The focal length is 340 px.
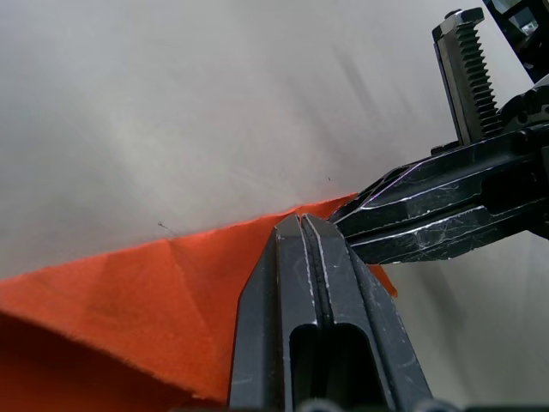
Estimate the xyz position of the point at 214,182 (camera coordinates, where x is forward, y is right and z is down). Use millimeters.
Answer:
(98, -17, -6)

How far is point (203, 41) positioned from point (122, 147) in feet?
0.17

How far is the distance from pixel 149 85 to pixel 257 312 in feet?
0.24

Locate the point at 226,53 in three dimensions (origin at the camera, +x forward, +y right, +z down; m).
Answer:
(0.119, -0.017, -0.053)

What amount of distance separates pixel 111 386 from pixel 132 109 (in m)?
0.07

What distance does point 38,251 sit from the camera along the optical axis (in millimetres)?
66

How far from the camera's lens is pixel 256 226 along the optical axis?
10.4cm

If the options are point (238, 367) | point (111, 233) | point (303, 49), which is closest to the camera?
point (238, 367)

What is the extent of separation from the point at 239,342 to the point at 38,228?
4.7 cm

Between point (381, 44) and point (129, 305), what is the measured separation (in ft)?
0.62

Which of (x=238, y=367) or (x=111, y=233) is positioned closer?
(x=238, y=367)

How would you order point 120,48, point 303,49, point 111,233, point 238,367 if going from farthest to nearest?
point 303,49
point 120,48
point 111,233
point 238,367

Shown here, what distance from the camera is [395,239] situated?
0.10 m

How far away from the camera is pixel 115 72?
92 millimetres

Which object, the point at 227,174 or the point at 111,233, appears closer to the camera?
the point at 111,233

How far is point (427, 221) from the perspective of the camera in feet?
0.34

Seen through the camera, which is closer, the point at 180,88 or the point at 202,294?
the point at 202,294

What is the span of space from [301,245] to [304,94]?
0.252 feet

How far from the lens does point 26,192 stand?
6.9cm

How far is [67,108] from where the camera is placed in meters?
0.08

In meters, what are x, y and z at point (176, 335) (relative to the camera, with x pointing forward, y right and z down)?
(0.071, -0.021, 0.027)

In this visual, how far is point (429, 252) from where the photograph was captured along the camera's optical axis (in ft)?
0.33

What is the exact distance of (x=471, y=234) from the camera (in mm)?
102
